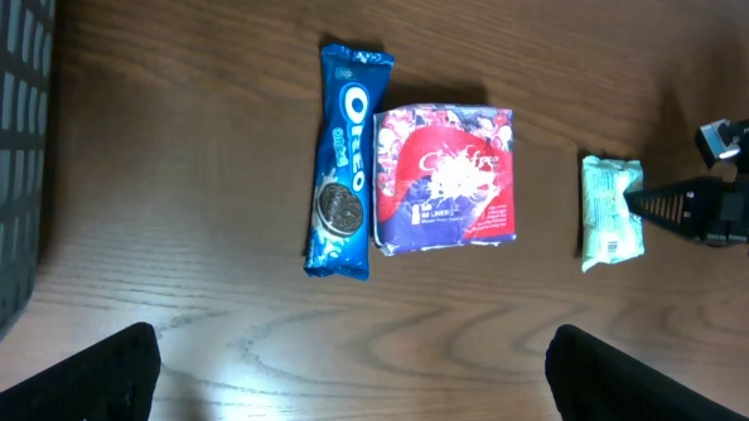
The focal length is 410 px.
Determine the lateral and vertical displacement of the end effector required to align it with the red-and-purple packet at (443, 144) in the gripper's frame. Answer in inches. Move the gripper 3.0 inches to the right and 1.3 inches down.
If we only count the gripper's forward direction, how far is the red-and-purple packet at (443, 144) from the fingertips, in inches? About 10.0 inches.
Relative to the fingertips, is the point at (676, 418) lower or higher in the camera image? The point at (676, 418) is lower in the camera image.
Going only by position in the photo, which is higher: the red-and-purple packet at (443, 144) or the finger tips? The red-and-purple packet at (443, 144) is higher in the photo.
